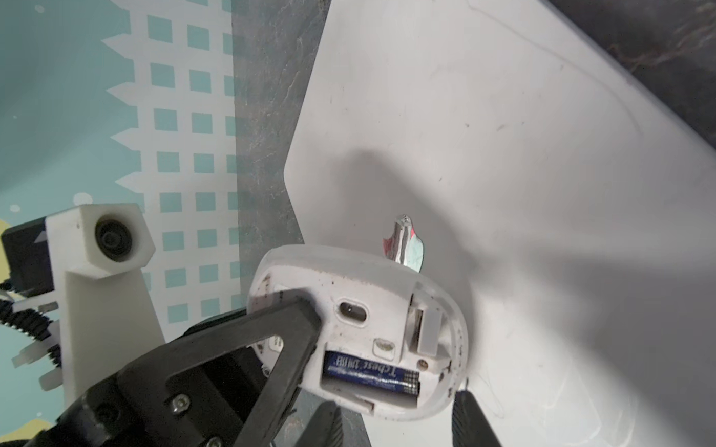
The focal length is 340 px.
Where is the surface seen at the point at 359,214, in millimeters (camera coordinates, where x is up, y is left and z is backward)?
(5, -2, -207)

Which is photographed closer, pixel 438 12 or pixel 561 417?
pixel 561 417

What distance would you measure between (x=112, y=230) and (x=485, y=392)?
0.185 m

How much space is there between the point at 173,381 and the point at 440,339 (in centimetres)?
11.0

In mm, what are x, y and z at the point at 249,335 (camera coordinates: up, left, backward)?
(-43, 44, -145)

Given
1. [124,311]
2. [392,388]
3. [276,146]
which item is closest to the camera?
[392,388]

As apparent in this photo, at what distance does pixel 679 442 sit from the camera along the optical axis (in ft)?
0.265

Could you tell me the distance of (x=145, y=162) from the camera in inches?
21.96

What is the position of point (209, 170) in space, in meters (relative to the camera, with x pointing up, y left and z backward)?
(0.082, 0.243, -0.603)

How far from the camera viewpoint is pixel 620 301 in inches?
3.55

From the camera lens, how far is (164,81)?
1.827 feet

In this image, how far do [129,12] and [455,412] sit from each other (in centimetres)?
64.3

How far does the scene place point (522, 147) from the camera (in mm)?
112

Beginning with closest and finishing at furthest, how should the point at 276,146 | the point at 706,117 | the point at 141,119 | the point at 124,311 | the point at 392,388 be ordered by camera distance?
the point at 706,117, the point at 392,388, the point at 124,311, the point at 276,146, the point at 141,119

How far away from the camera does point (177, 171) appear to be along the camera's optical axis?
0.581m

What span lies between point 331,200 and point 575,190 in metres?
0.166

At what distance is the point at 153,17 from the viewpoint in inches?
21.22

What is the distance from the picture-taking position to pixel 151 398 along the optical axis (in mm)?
145

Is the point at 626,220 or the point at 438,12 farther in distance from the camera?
the point at 438,12

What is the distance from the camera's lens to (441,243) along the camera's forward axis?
149 mm

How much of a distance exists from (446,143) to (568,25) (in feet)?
0.184

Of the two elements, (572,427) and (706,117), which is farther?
(572,427)
